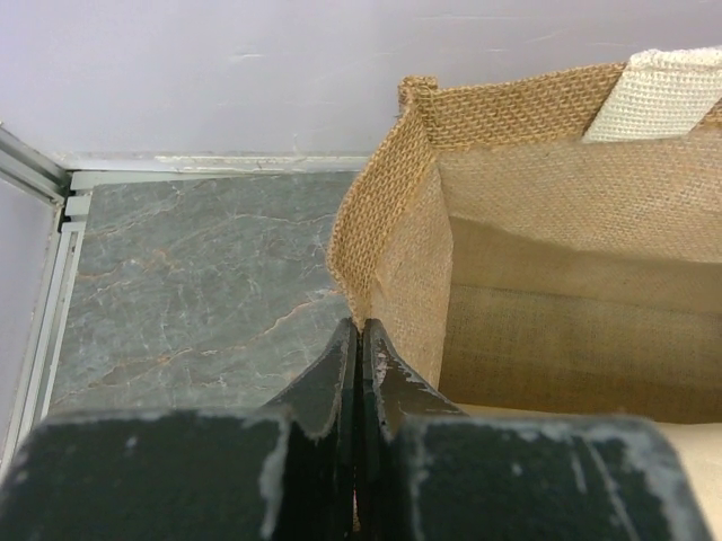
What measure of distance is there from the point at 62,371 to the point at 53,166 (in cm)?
21.5

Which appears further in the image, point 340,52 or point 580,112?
point 340,52

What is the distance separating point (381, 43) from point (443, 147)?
14.2 centimetres

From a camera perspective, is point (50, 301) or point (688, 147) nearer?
point (688, 147)

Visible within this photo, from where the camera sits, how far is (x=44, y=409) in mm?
380

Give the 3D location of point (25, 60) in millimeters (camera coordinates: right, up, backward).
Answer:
(-248, 152, -316)

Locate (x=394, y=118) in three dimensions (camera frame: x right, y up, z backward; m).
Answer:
(0.021, 0.121, -0.353)

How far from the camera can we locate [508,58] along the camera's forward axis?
0.286m

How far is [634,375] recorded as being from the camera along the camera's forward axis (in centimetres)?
31.5

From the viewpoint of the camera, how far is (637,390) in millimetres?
314

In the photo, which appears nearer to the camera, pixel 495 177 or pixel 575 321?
pixel 495 177

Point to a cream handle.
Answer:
(666, 96)

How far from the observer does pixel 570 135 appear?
16.7 centimetres

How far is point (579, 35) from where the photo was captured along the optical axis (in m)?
0.265

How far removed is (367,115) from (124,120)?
0.212 metres

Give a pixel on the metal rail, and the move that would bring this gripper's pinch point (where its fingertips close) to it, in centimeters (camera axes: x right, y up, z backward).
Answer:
[25,165], offset (-33.2, 12.1, -27.6)

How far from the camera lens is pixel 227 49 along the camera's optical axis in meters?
0.293

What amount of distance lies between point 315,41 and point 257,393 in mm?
270

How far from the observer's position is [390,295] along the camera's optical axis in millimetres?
168
